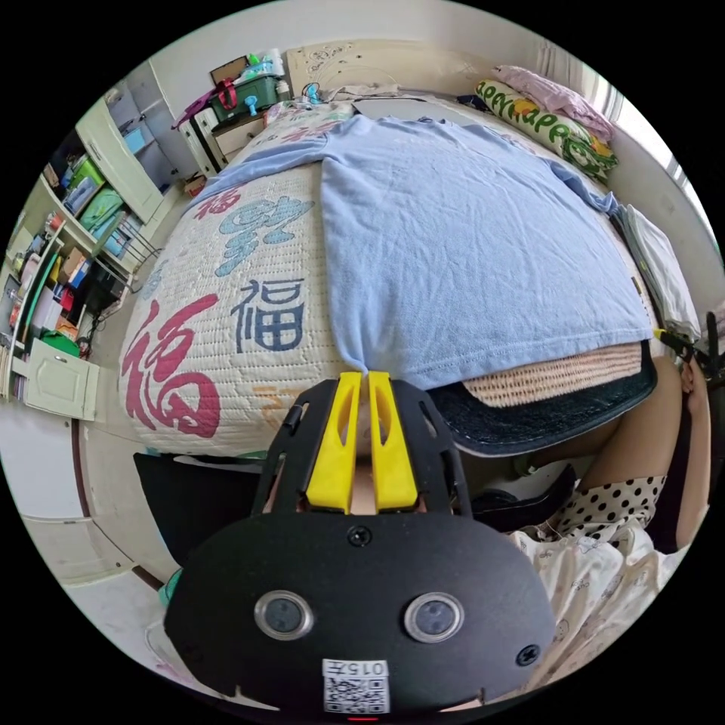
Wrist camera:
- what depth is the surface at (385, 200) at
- 0.367 m.
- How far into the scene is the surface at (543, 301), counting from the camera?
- 0.283 m.
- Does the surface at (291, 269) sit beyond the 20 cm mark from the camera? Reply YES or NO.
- YES.
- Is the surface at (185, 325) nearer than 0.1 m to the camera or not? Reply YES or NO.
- NO.
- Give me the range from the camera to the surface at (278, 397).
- 0.313 m.
